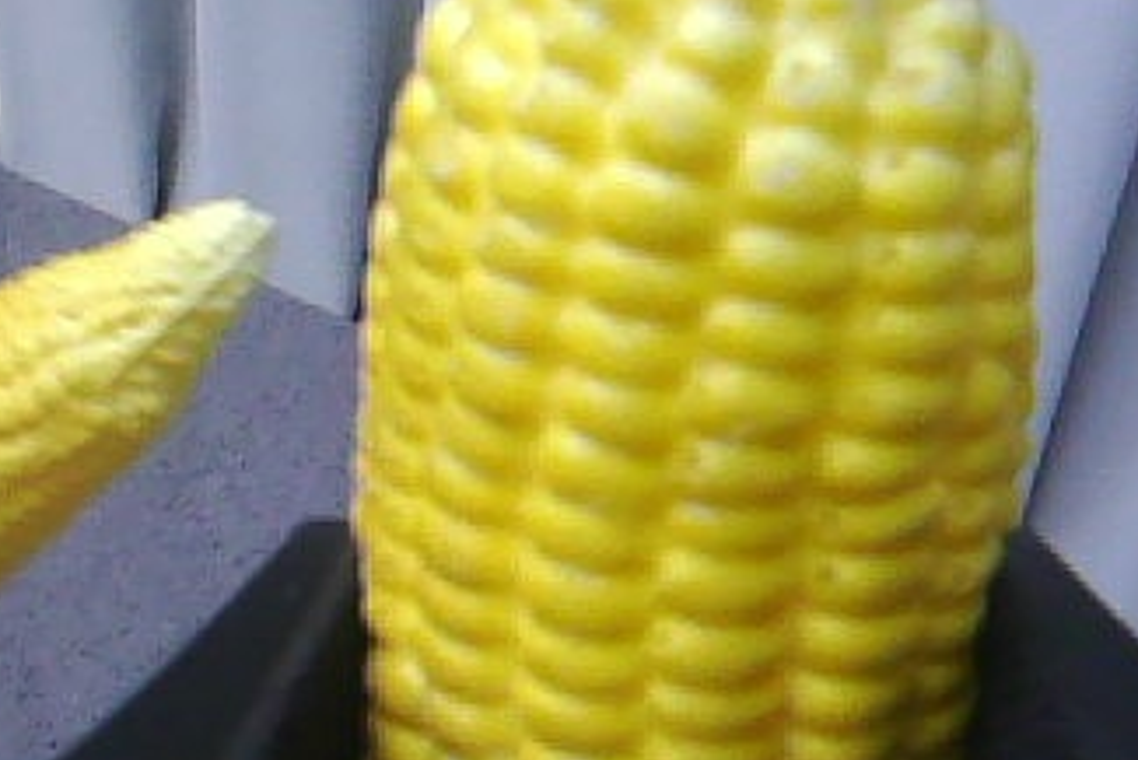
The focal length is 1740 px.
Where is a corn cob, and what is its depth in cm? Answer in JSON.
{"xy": [698, 327], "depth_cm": 9.0}
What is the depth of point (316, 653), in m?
0.10
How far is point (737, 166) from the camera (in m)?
0.09
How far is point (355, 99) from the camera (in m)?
0.82
